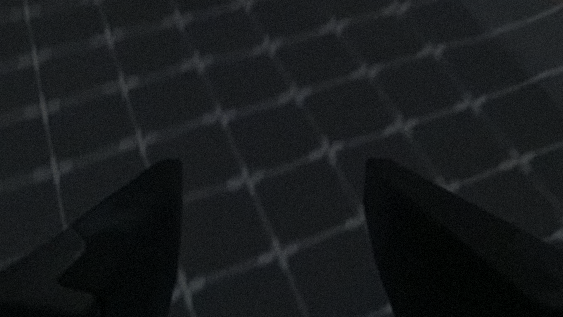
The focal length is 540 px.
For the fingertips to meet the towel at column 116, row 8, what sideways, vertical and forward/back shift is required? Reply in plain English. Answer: Move the gripper 2.6 in left, 0.1 in up and 6.5 in forward.
